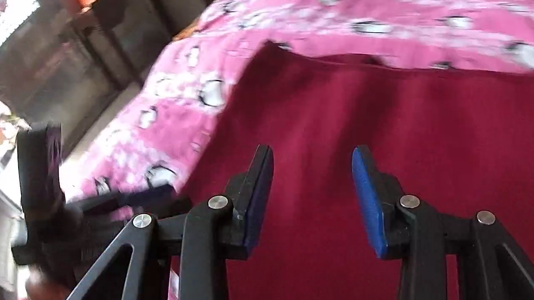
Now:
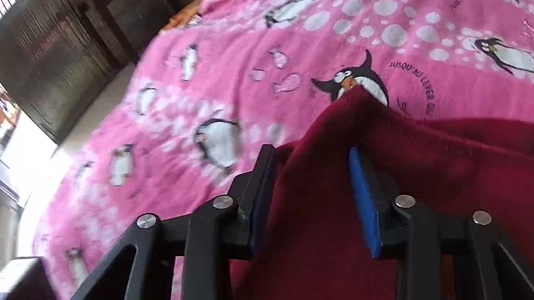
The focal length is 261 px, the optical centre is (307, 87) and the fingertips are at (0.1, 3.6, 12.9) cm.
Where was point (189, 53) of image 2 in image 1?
[193, 52]
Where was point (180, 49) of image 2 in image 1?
[186, 50]
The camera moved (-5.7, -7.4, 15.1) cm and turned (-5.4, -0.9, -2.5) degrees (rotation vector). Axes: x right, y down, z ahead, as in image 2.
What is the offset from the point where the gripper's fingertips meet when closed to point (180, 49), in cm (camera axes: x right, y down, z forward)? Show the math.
Match in image 1: (186, 50)
Lens distortion: too large to triangulate
Depth ≈ 28.6 cm
Right of the camera ≈ -15.4 cm
Down from the camera ≈ -4.6 cm
From the fingertips = (right, down, depth) - fingertips = (-15.4, -4.6, 28.6) - (0.1, 3.6, 12.9) = (-15.5, -8.2, 15.7) cm
Is that point where the fingertips would close? no
